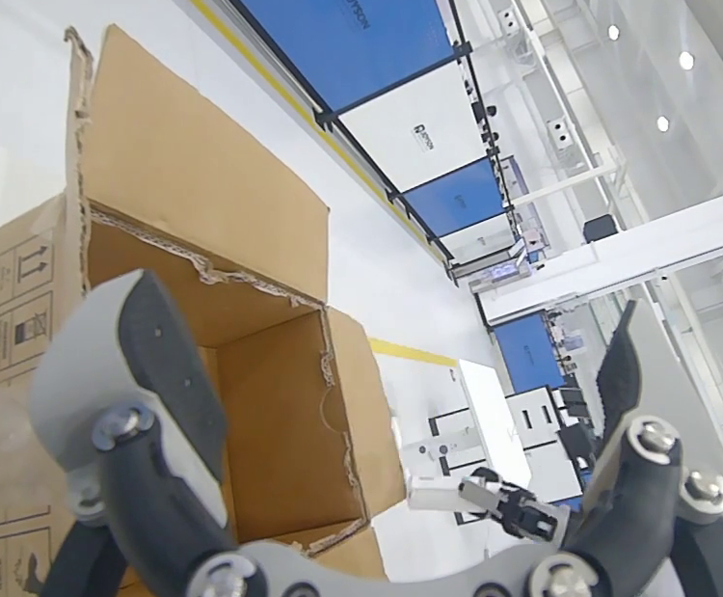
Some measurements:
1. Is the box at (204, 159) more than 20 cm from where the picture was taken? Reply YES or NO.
YES.
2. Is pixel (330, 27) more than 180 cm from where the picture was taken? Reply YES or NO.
YES.
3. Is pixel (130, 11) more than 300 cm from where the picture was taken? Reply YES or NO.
NO.
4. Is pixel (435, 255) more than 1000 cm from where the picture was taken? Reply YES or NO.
NO.
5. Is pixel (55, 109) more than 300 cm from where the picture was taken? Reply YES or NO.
NO.
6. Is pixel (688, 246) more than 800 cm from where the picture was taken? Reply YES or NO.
NO.
